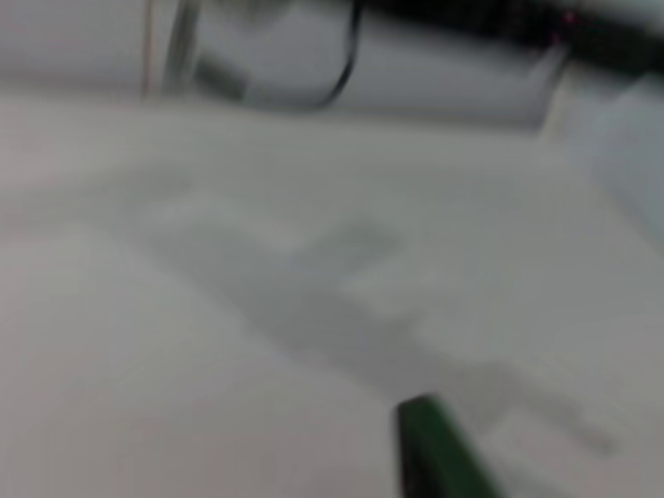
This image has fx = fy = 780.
<question>In terms of depth, which comes first from the camera: the spot at (x=238, y=479) or the spot at (x=301, y=331)?
A. the spot at (x=238, y=479) B. the spot at (x=301, y=331)</question>
<answer>A</answer>
<question>In terms of depth, which comes first from the camera: the spot at (x=547, y=415) or the spot at (x=303, y=106)?
A. the spot at (x=303, y=106) B. the spot at (x=547, y=415)</question>
<answer>B</answer>
<question>In terms of depth, which comes first from the camera: the spot at (x=169, y=323) or the spot at (x=165, y=174)?
A. the spot at (x=165, y=174) B. the spot at (x=169, y=323)</question>
<answer>B</answer>
<question>what depth is the spot at (x=39, y=282) at
A. 17 in B. 27 in</question>
<answer>A</answer>
<question>how far the spot at (x=238, y=479) from the spot at (x=547, y=415)
A. 18 in B. 7 in C. 11 in D. 4 in</question>
<answer>B</answer>
